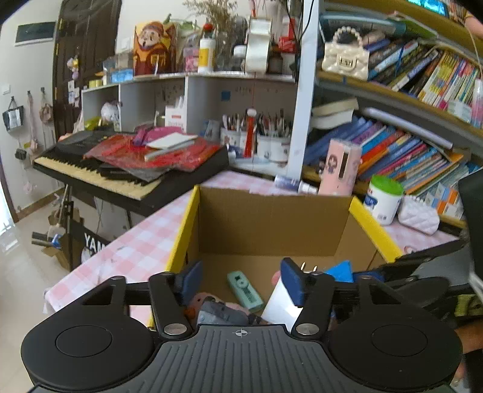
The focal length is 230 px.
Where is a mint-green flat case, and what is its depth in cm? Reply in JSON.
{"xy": [244, 292], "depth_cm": 28.4}
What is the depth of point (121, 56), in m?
0.768
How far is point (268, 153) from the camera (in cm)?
80.3
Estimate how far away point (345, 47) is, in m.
0.422
